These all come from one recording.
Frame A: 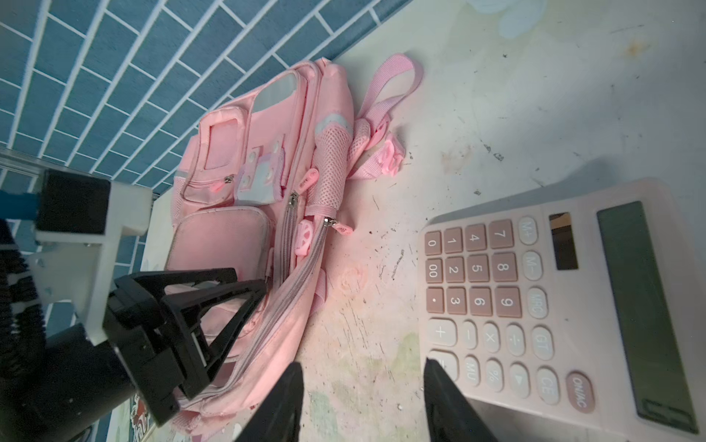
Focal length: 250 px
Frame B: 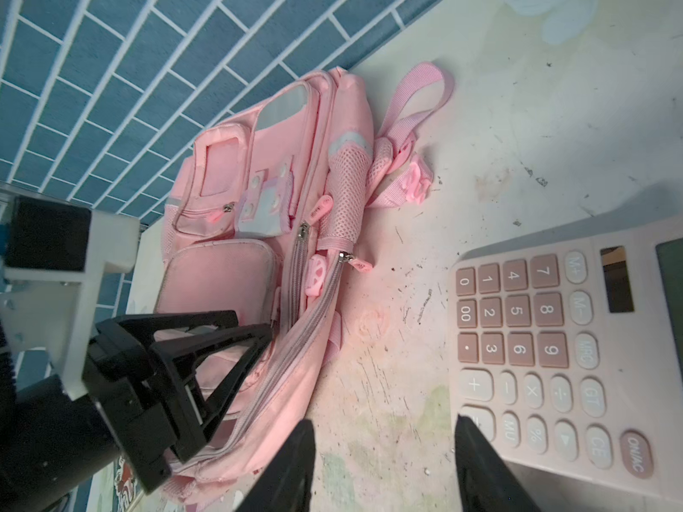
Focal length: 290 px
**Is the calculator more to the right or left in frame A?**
right

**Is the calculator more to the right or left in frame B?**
right

